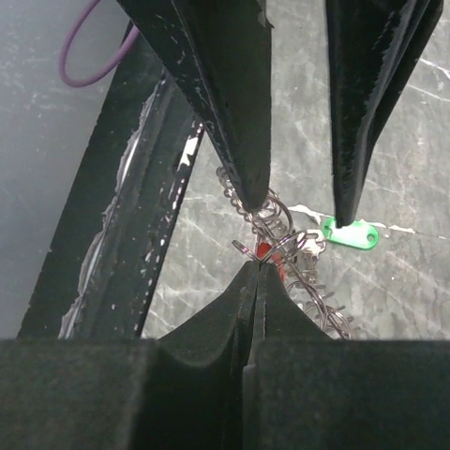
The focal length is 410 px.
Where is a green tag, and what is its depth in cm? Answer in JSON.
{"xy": [359, 236], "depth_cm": 35.2}
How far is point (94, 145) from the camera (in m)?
0.422
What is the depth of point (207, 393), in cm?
4.7
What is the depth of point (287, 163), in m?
0.385
